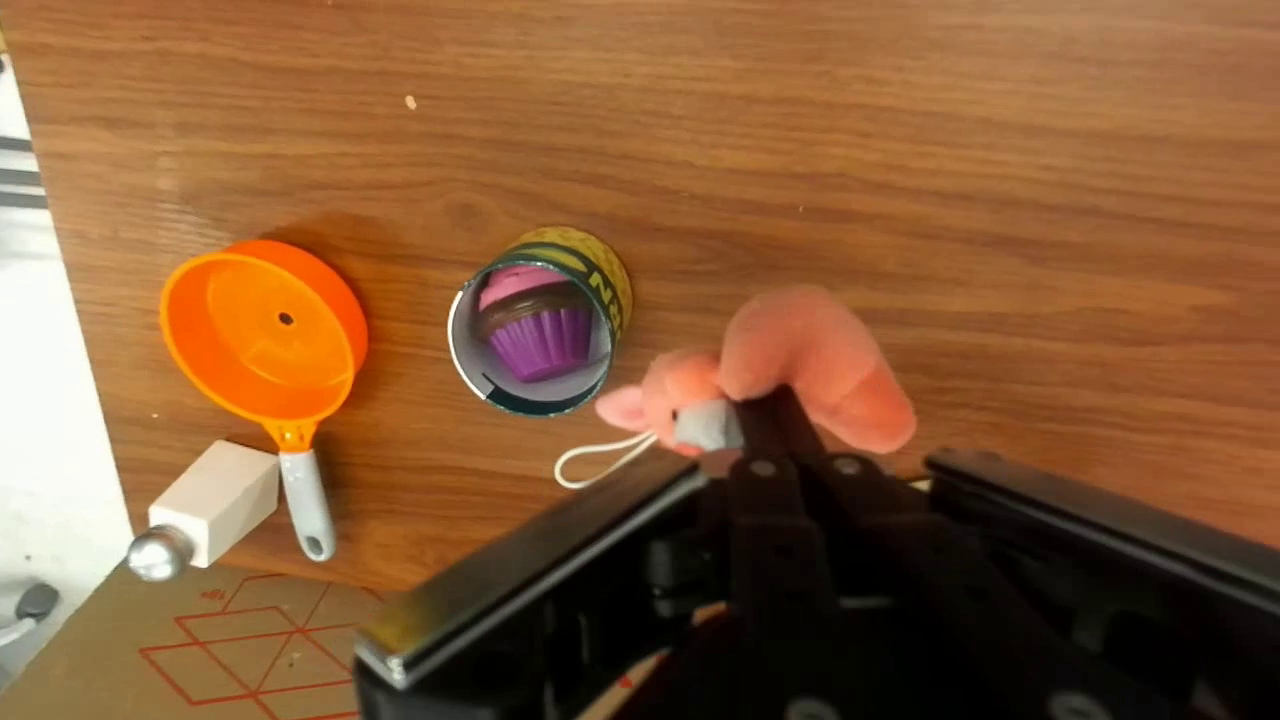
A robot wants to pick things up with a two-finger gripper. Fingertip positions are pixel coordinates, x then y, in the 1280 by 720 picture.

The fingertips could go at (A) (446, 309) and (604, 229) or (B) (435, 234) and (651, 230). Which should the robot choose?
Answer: A

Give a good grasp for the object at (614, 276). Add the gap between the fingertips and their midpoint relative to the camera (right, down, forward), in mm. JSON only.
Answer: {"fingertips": [[468, 248], [633, 375]], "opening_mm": 87, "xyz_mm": [-36, -20, 309]}

